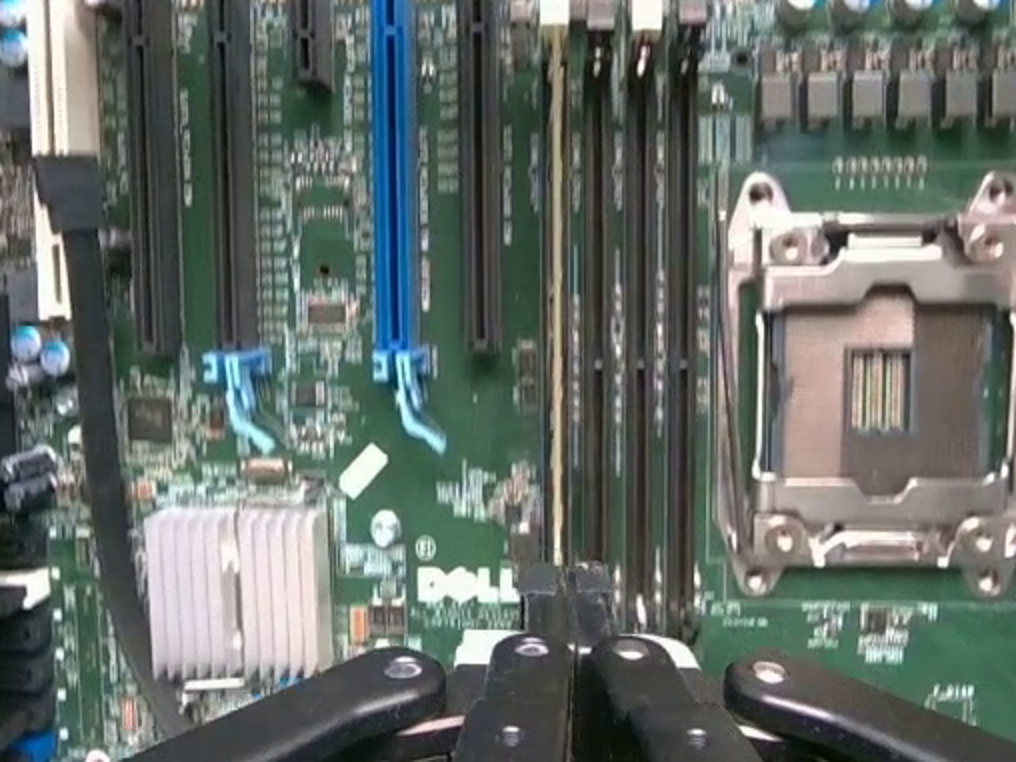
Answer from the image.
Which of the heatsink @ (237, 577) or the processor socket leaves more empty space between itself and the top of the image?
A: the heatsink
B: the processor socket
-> A: the heatsink
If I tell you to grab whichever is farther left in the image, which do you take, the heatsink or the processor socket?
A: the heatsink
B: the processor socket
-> A: the heatsink
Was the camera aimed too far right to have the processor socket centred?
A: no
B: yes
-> A: no
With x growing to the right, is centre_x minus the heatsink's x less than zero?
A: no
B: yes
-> A: no
